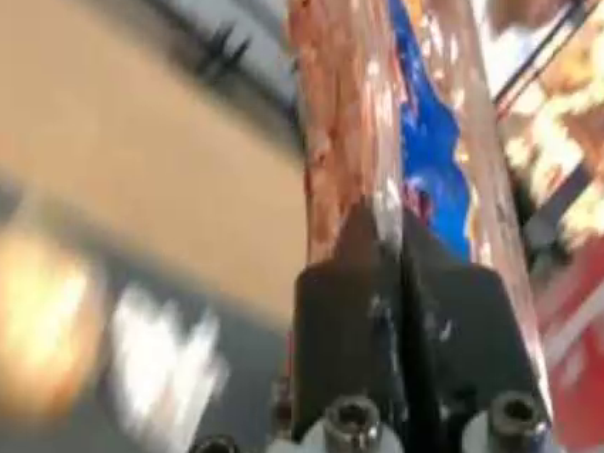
The photo places the spot at (556, 200) at a depth of 5.1 feet.
The camera sees the spot at (188, 102) at a depth of 2.5 feet.
Ranking the spot at (13, 260) and the spot at (159, 33) by depth, the farther comes out as the spot at (159, 33).
In camera coordinates, the spot at (589, 190) has a depth of 5.1 feet.
The photo places the spot at (219, 232) at a depth of 2.1 feet.
The distance between the camera and the spot at (546, 97) comes out to 5.1 feet.
